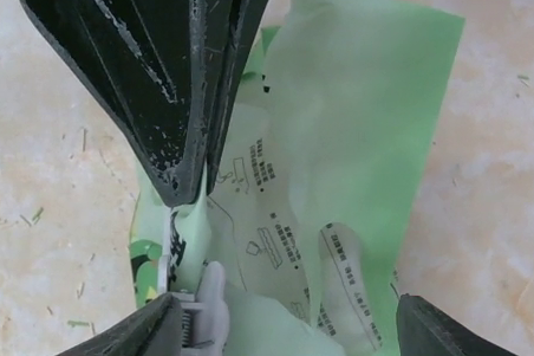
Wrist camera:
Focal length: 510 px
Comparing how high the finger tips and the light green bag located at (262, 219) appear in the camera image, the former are lower.
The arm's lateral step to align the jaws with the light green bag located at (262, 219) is 1.7 cm to the left.
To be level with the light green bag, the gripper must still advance 8.4 cm.
